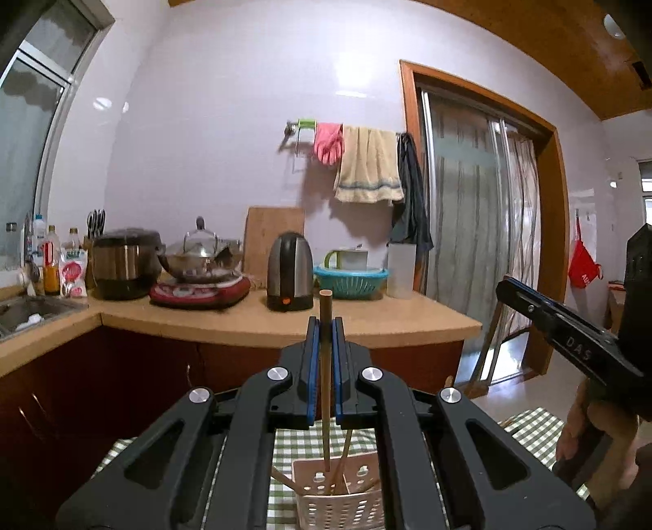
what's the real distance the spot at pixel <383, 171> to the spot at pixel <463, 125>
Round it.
102 cm
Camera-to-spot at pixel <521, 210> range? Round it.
152 cm
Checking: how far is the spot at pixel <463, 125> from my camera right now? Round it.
141 cm
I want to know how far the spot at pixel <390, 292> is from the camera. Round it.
97 cm
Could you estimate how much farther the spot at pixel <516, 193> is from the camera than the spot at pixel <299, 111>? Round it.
43 cm
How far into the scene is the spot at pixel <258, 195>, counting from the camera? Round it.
109 cm
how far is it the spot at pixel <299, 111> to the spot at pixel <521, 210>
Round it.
177 cm
